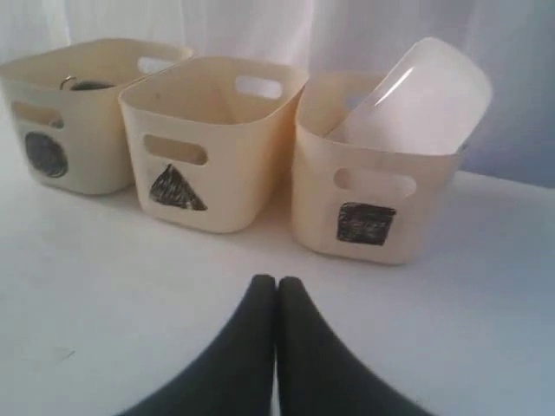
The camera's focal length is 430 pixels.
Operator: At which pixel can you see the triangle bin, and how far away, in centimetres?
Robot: x=252, y=147, 46.9cm
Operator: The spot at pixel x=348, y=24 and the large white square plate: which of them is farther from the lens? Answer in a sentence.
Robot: As for the spot at pixel x=348, y=24 and the large white square plate, the farther away is the spot at pixel x=348, y=24.
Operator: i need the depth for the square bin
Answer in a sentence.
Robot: The z-distance from the camera to the square bin is 46.1cm.
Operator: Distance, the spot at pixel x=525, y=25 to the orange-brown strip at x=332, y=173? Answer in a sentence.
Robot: I can't find the orange-brown strip in this picture.
